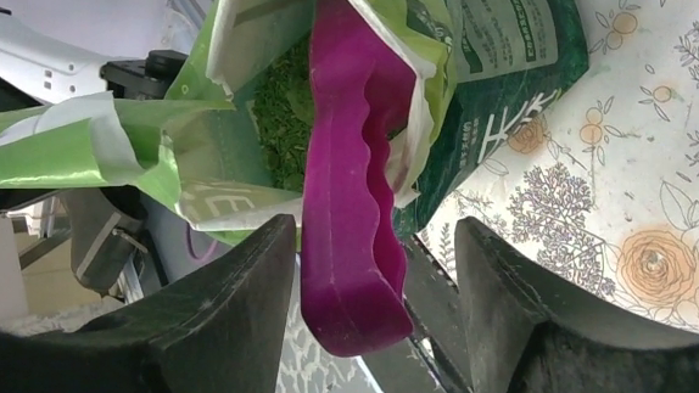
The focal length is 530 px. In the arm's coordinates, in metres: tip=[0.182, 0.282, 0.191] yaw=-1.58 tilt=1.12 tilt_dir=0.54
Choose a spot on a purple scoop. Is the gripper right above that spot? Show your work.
Purple scoop: pixel (350, 180)
Spot straight below the gripper: (640, 195)
Offset right in the picture: about 0.007 m (as if seen from straight overhead; perspective puts the point's pixel left of the landing spot)
Offset up in the picture: about 0.014 m
Picture right, in the arm's axes = (cos(yaw), sin(yaw)) = (cos(-1.58), sin(-1.58)) = (-0.009, -1.000)
Picture up, in the arm's axes = (-sin(yaw), cos(yaw)) = (1.000, -0.009)
Move = offset right * picture right + offset up * picture up = 0.007 * (-0.009, -1.000) + 0.014 * (1.000, -0.009) = (0.014, -0.007) m
New position = tip + move = (0.182, 0.282) + (0.014, -0.007) = (0.196, 0.275) m
Length of the move = sqrt(0.014^2 + (-0.007)^2) = 0.016 m
Lined up (within 0.02 m)? 0.016 < 0.02, so yes
